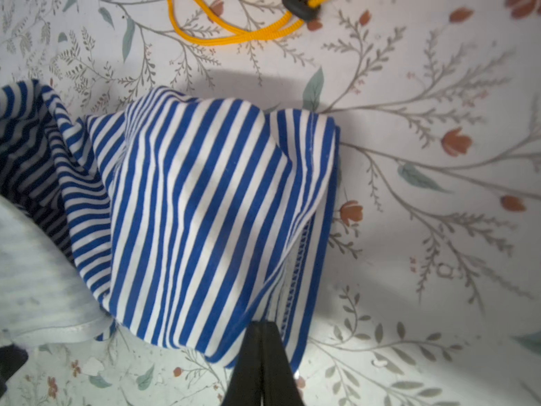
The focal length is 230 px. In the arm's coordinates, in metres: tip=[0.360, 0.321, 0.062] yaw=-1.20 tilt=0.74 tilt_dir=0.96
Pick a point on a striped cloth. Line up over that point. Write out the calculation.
Striped cloth: pixel (180, 191)
Where the gripper would land: (282, 316)
Offset right in the picture ≈ -0.040 m
Offset up in the picture ≈ 0.057 m
Picture right, in the arm's axes = (cos(yaw), sin(yaw)) = (cos(-1.20), sin(-1.20)) = (0.362, -0.932)
Picture up, in the arm's axes = (-sin(yaw), cos(yaw)) = (0.932, 0.362)
Move = offset right · picture right + offset up · picture up = -0.040 · (0.362, -0.932) + 0.057 · (0.932, 0.362) = (0.039, 0.058) m
Target = tip + move = (0.360, 0.321) + (0.039, 0.058) = (0.399, 0.379) m
Length of the move = √(0.039² + 0.058²) = 0.070 m
Lined up before the move (within 0.02 m)? 0.070 ≥ 0.02, so no
